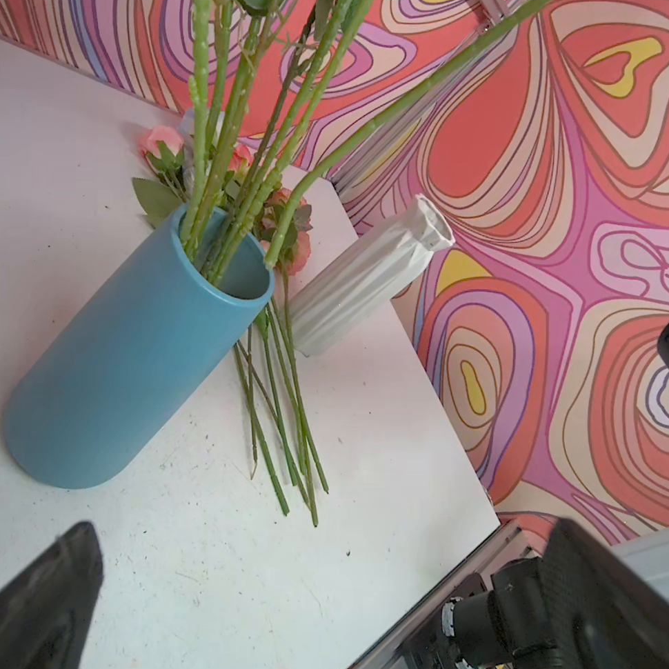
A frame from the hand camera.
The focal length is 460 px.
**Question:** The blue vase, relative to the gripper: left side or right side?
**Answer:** left

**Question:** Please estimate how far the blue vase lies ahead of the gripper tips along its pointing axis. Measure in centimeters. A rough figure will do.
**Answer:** 15

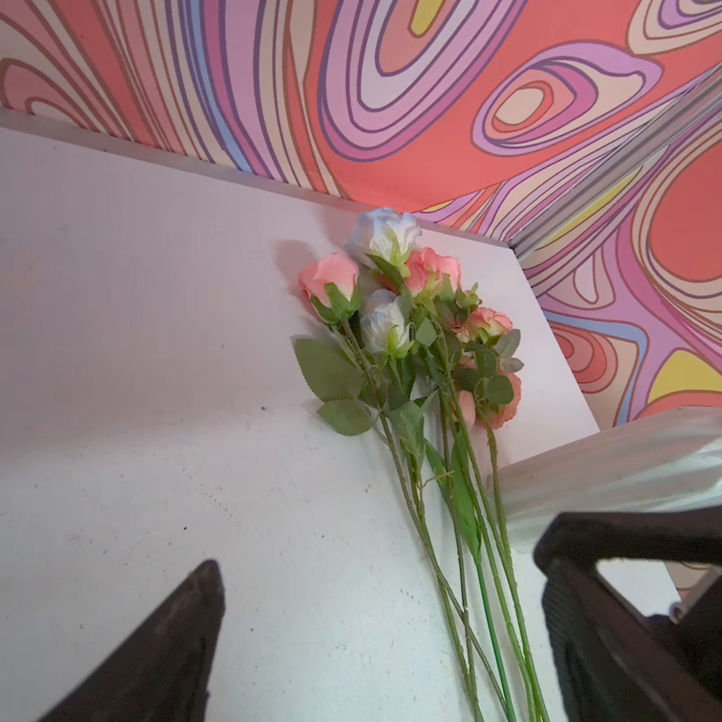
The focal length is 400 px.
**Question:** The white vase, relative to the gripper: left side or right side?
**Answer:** right

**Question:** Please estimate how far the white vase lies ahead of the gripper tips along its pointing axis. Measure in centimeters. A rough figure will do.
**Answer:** 16

